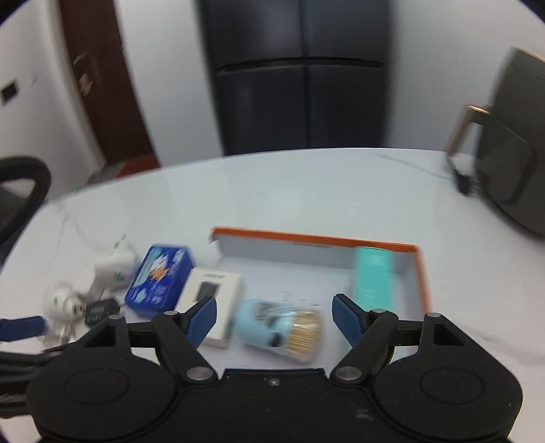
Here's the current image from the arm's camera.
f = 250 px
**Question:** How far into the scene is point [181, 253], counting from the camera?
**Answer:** roughly 28.8 centimetres

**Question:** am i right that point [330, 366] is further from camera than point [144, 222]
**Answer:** nope

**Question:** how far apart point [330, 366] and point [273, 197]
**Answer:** roughly 26.0 centimetres

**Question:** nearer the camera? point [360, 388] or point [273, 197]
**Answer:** point [360, 388]

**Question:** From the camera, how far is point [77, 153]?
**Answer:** roughly 172.0 centimetres

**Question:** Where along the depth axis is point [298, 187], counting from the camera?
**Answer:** roughly 40.2 centimetres

